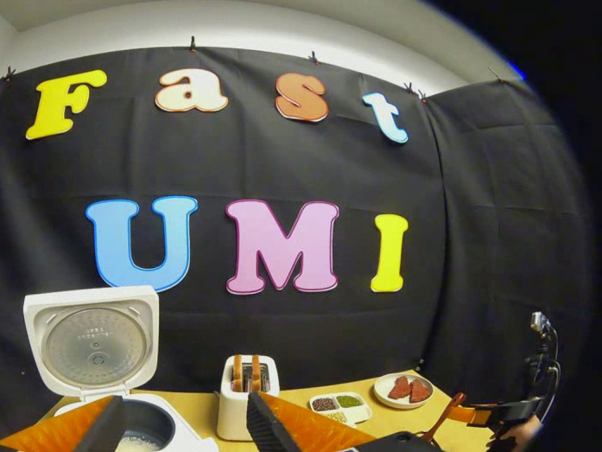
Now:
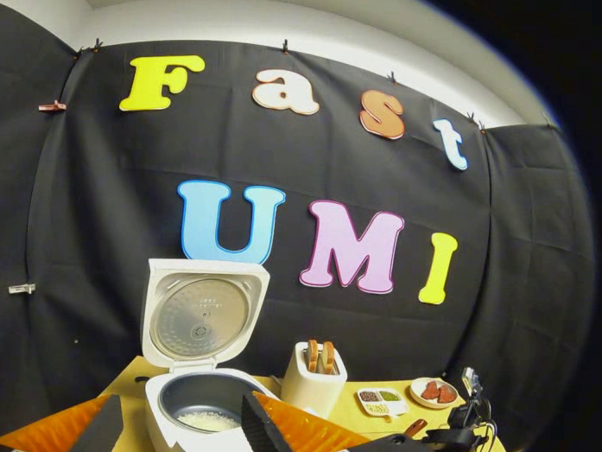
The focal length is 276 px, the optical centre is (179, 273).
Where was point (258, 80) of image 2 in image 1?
[161, 84]
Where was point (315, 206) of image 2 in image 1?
[232, 208]
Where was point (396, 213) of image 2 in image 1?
[328, 200]
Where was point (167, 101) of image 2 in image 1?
[69, 123]
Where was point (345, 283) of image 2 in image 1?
[279, 285]
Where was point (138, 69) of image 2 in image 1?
[43, 94]
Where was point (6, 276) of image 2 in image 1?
out of view
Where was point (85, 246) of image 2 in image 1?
[10, 280]
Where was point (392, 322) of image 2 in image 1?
[343, 319]
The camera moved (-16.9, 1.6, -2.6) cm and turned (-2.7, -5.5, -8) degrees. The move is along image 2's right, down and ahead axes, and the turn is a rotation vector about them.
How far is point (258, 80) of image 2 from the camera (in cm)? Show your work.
Same point in image 1: (161, 84)
Lens distortion: too large to triangulate
Depth ≈ 71.3 cm
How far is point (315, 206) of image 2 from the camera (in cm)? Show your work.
Same point in image 1: (232, 208)
Lens distortion: too large to triangulate
Depth ≈ 74.7 cm
